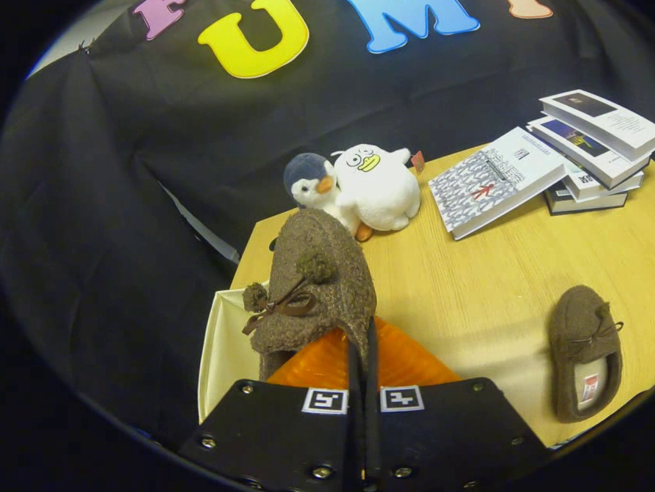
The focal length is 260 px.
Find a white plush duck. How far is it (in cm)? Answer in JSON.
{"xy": [377, 187], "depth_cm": 46.3}
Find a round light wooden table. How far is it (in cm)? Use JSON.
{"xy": [481, 281], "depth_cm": 35.9}
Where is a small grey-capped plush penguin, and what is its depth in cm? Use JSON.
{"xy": [309, 179], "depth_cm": 43.7}
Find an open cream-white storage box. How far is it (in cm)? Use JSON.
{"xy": [221, 351], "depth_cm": 25.4}
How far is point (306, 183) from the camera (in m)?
0.438
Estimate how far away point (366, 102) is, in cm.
66.8
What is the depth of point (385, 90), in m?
0.643
